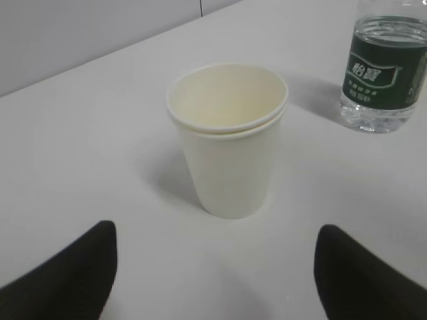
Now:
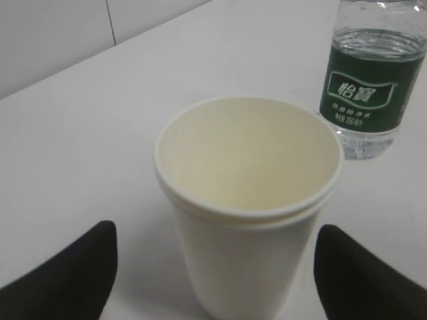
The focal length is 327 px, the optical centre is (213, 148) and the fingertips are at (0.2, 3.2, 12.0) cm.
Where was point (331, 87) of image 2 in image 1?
[349, 66]
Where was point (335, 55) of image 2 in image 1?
[354, 39]
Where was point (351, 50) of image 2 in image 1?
[365, 35]
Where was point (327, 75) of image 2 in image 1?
[349, 56]
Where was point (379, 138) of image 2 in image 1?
[388, 115]
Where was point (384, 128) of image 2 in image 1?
[392, 106]
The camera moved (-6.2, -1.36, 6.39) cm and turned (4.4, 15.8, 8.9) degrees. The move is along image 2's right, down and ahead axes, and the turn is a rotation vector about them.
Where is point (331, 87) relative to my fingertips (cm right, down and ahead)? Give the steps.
In image 1: (349, 66)
Lens distortion: small
Corrected for the turn = (349, 66) rotated by (-4.4, -15.8, -8.9) degrees = (240, 85)
Shift in x = 240 - 331 = -91 px
Pixels from centre = 240 - 213 = 27 px
Depth = (focal length * move right - pixels from centre * move ahead) / shift = (327 * (-6.2) - 27 * 6.39) / (-91) = (-2027.4 - 172.53) / (-91) = -2199.93 / (-91) = 24.2 cm
Right of the camera = (x - centre x) * depth / focal length = (331 - 213) * 24.2 / 327 = 8.7 cm
Down from the camera = (y - centre y) * depth / focal length = (87 - 148) * 24.2 / 327 = -4.5 cm
Offset = (right, down, depth) - fingertips = (8.7, -4.5, 24.2) - (0.2, 3.2, 12.0) = (8.5, -7.7, 12.2) cm
Between the fingers? no
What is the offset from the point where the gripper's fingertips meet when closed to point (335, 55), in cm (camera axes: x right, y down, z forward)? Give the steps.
In image 1: (354, 39)
Lens distortion: small
Corrected for the turn = (354, 39) rotated by (-4.4, -15.8, -8.9) degrees = (240, 61)
Shift in x = 240 - 335 = -95 px
Pixels from centre = 240 - 213 = 27 px
Depth = (focal length * move right - pixels from centre * move ahead) / shift = (327 * (-6.2) - 27 * 6.39) / (-95) = (-2027.4 - 172.53) / (-95) = -2199.93 / (-95) = 23.2 cm
Right of the camera = (x - centre x) * depth / focal length = (335 - 213) * 23.2 / 327 = 8.7 cm
Down from the camera = (y - centre y) * depth / focal length = (55 - 148) * 23.2 / 327 = -6.6 cm
Offset = (right, down, depth) - fingertips = (8.7, -6.6, 23.2) - (0.2, 3.2, 12.0) = (8.5, -9.8, 11.2) cm
Between the fingers? no
